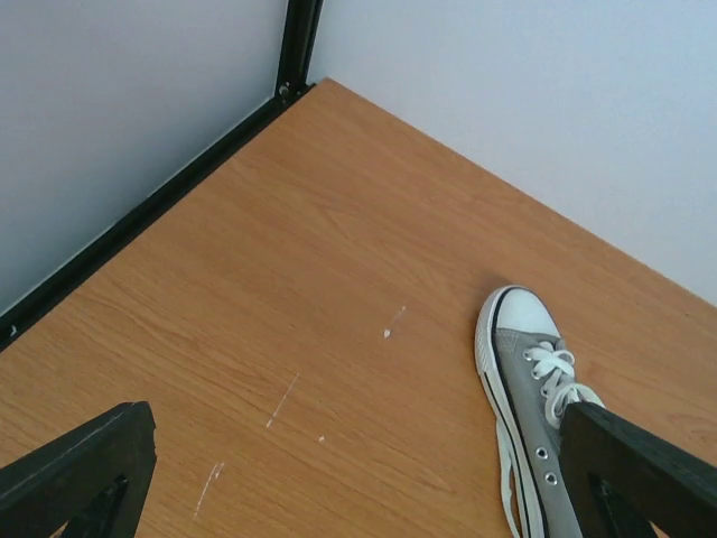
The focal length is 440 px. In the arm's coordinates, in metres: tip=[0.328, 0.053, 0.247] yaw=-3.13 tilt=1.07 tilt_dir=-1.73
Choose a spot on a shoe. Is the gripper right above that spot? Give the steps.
Shoe: pixel (523, 359)
Spot straight below the gripper: (247, 525)
Gap right in the picture ≈ 0.204 m
Gap up in the picture ≈ 0.123 m
Picture right, in the arm's axes = (cos(yaw), sin(yaw)) = (cos(-3.13), sin(-3.13)) = (-1.000, -0.012)
Picture up, in the arm's axes = (-sin(yaw), cos(yaw)) = (0.012, -1.000)
Move = gap right × picture right + gap up × picture up = 0.204 × (-1.000, -0.012) + 0.123 × (0.012, -1.000) = (-0.203, -0.125) m
Target = tip + move = (0.328, 0.053) + (-0.203, -0.125) = (0.125, -0.072) m
Distance to move = √((-0.203)² + (-0.125)²) = 0.238 m
Lined up (within 0.02 m)? 0.238 ≥ 0.02, so no
